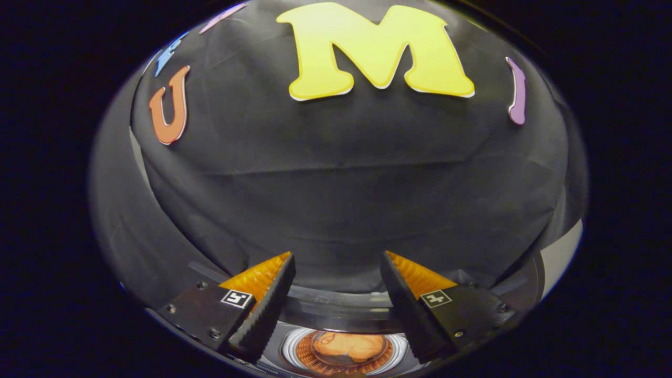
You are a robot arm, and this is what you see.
From the lens, pixel (228,98) is about 27.1 centimetres away.
Comparing pixel (411,273) with pixel (385,192), the object at greater depth is pixel (385,192).
Of pixel (450,96) and pixel (409,298), the shallower in depth is pixel (409,298).
In this image, the depth of pixel (397,130) is roughly 30.6 centimetres.
The straight-line distance between pixel (356,185) and pixel (450,96) is 32.5 centimetres.
From where the picture was taken, pixel (356,185) is about 40.1 centimetres away.
